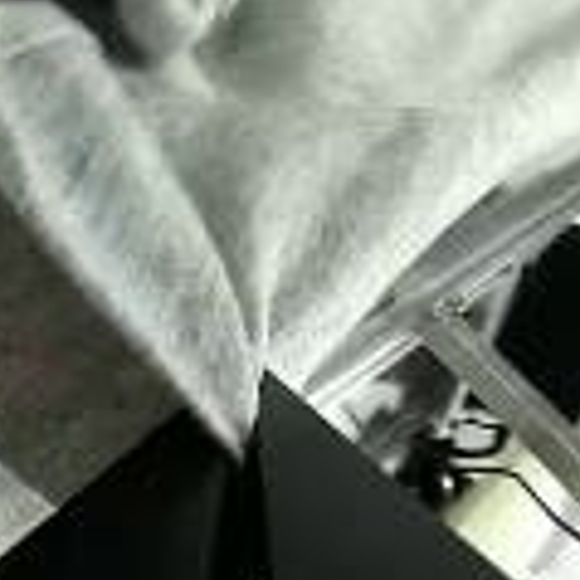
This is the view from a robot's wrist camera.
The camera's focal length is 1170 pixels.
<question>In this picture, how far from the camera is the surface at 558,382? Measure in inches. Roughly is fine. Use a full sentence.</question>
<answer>The distance between the lens and the surface at 558,382 is 29 in.</answer>
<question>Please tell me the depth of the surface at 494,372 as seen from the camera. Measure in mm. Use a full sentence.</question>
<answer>The surface at 494,372 sits 587 mm from the camera.</answer>
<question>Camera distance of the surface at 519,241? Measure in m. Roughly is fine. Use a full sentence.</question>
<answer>Seen from the camera, the surface at 519,241 lies at a depth of 0.72 m.</answer>
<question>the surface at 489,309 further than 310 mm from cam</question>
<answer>Yes.</answer>
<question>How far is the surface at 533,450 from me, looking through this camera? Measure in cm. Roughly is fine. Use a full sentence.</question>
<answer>The depth of the surface at 533,450 is 56 cm.</answer>
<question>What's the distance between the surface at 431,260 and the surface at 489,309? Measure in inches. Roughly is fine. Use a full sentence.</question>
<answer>Measured point to point, the surface at 431,260 and the surface at 489,309 are 3 in apart.</answer>
